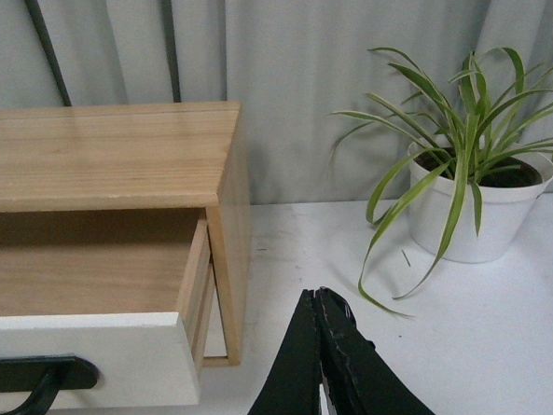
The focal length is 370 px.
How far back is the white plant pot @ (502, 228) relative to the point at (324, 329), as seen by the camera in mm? approximately 406 mm
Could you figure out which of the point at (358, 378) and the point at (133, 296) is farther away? the point at (133, 296)
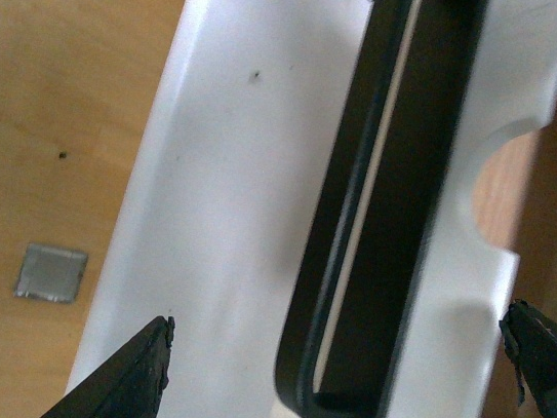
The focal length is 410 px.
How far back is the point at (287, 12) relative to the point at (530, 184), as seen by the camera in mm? approximately 49 mm
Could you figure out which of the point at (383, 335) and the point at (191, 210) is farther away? the point at (191, 210)
